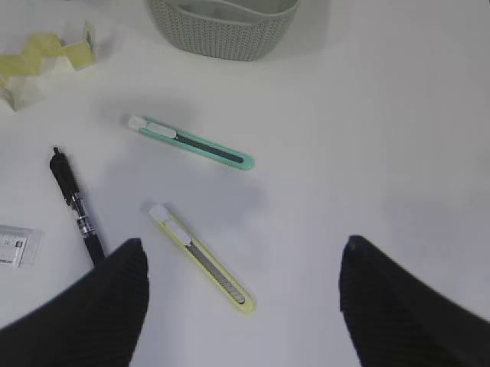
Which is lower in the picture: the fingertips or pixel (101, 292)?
Pixel (101, 292).
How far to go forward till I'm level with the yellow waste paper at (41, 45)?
296 millimetres.
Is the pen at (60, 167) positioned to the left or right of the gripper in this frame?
Left.
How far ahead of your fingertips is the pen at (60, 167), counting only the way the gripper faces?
222 millimetres.
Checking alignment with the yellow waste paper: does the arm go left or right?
Left.
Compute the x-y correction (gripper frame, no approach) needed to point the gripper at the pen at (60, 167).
164 millimetres to the left; 70 millimetres down.
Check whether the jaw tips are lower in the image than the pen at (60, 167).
Yes.
